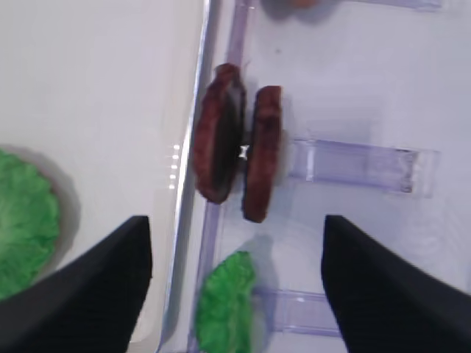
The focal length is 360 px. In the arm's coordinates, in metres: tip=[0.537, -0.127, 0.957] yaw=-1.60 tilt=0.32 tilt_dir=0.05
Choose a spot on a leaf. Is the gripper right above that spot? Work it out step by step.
Leaf: pixel (223, 325)
Spot straight below the gripper: (239, 198)
Gap right in the picture ≈ -0.012 m
Gap up in the picture ≈ -0.103 m
Picture right, in the arm's axes = (cos(yaw), sin(yaw)) = (cos(-1.60), sin(-1.60)) = (-0.029, -1.000)
Picture up, in the arm's axes = (-sin(yaw), cos(yaw)) = (1.000, -0.029)
Move = gap right × picture right + gap up × picture up = -0.012 × (-0.029, -1.000) + (-0.103) × (1.000, -0.029) = (-0.103, 0.015) m
Goal = tip + move = (0.537, -0.127) + (-0.103, 0.015) = (0.434, -0.112) m
Distance to move = √((-0.103)² + 0.015²) = 0.104 m
Lined up (within 0.02 m)? 0.104 ≥ 0.02, so no
